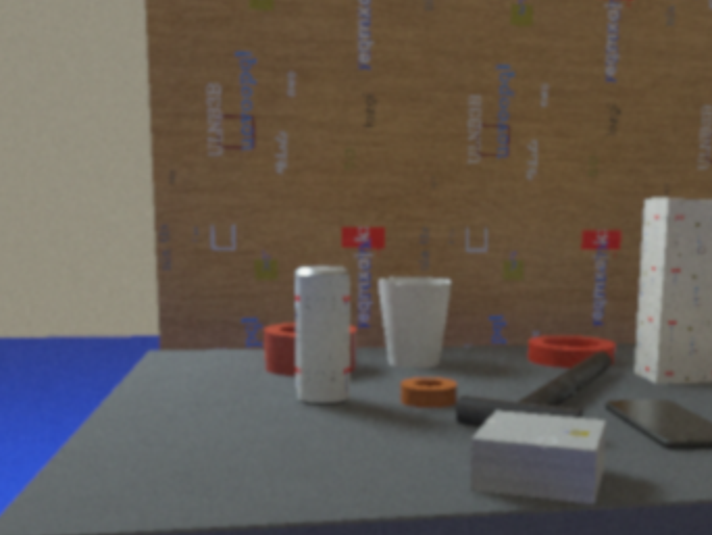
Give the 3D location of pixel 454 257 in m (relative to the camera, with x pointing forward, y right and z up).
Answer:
(1.299, 0.160, 0.017)

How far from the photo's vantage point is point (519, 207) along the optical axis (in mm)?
1302

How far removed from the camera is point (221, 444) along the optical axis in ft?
2.178

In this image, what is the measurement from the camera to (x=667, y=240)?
2.855 feet

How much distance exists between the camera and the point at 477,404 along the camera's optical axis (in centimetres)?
69.9

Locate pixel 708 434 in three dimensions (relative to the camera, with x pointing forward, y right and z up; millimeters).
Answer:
(649, 300, -141)

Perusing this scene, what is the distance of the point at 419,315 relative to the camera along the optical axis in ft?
3.172

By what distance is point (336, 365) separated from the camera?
0.787 metres

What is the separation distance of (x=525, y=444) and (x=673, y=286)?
0.435 metres

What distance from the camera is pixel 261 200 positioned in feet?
4.153

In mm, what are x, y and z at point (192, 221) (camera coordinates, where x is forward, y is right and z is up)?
(1259, -246, 67)

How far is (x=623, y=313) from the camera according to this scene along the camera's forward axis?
1332 millimetres

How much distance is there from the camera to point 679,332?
879 mm
